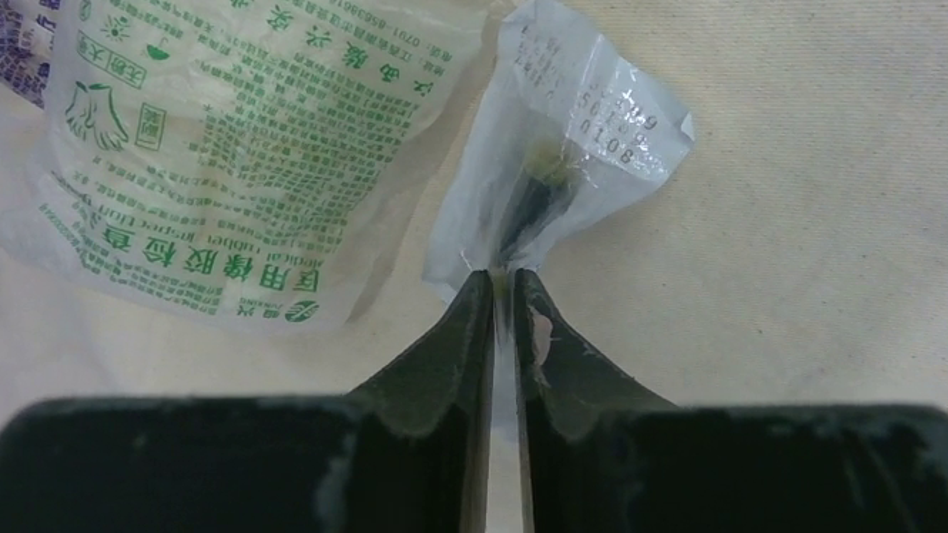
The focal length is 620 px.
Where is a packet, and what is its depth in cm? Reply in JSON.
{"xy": [268, 49], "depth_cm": 12.6}
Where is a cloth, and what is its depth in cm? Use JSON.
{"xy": [856, 4], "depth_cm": 10.9}
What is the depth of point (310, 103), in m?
0.133
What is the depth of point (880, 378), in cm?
13.6
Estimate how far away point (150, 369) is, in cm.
24.3
